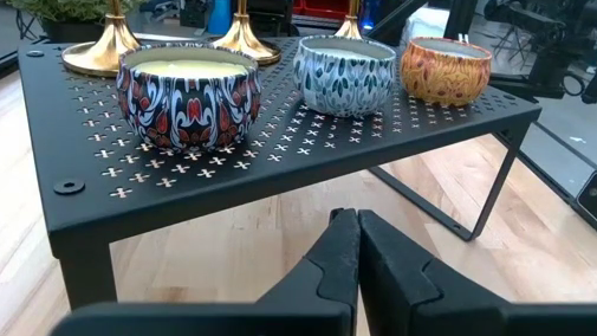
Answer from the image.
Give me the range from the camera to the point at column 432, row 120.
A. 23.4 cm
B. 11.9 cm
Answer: A.
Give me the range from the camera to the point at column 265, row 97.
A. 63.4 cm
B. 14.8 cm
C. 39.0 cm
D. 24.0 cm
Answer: D.
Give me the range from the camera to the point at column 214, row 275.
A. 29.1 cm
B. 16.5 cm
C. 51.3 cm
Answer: A.
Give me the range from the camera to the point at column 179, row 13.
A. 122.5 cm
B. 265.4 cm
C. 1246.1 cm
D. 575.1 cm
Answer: B.
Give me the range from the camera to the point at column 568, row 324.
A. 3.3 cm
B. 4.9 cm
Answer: A.
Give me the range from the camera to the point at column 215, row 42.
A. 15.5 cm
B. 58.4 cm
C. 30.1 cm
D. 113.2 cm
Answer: C.
